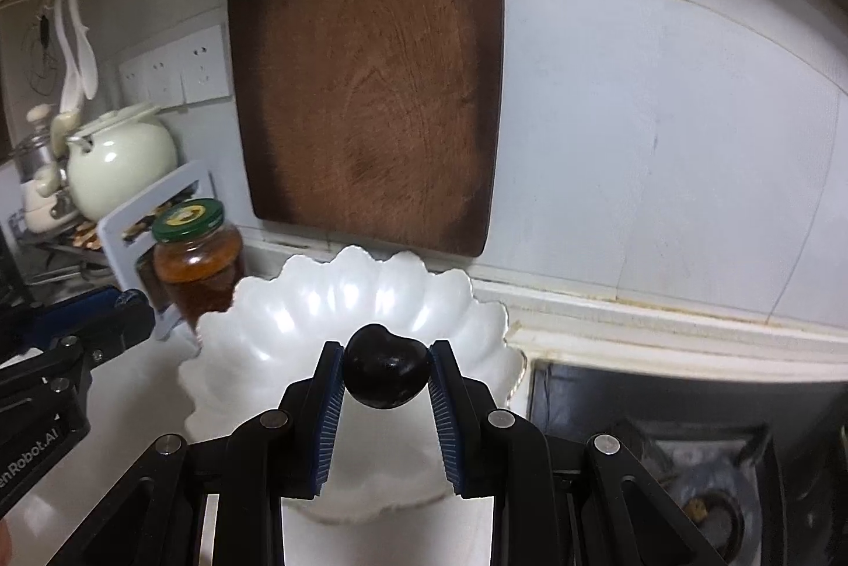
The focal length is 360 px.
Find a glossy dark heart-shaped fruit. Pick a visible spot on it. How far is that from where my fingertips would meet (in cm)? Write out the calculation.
Where the fingertips would meet: pixel (389, 353), depth ≈ 12.9 cm
Glossy dark heart-shaped fruit: pixel (386, 367), depth ≈ 10.9 cm
Forward = object depth − fingertip depth = 10.9 − 12.9 = -2.0 cm
Right of the fingertips ≈ -0.1 cm
Down from the fingertips ≈ -0.1 cm
Total distance = √(forward² + right² + down²) = √((-2.0)² + (-0.1)² + (-0.1)²) = 2.0 cm
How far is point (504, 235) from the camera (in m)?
0.345
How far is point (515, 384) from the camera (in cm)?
24.1
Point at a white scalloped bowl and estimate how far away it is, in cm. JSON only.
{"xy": [288, 320], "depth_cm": 36.3}
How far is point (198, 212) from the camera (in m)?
0.323
